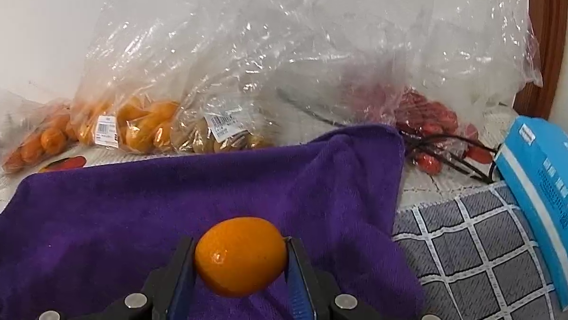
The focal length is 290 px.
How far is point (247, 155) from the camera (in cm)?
24.0
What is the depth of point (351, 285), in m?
0.15
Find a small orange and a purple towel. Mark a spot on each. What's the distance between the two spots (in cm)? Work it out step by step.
Small orange: pixel (239, 256), depth ≈ 10.0 cm
Purple towel: pixel (78, 239), depth ≈ 23.1 cm
Gap in the image plane ≈ 15.0 cm
Depth gap = 23.1 - 10.0 = 13.1 cm
Total distance = √(gap in the image plane² + depth gap²) = √(15.0² + 13.1²) = 19.9 cm
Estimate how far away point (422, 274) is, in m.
0.16
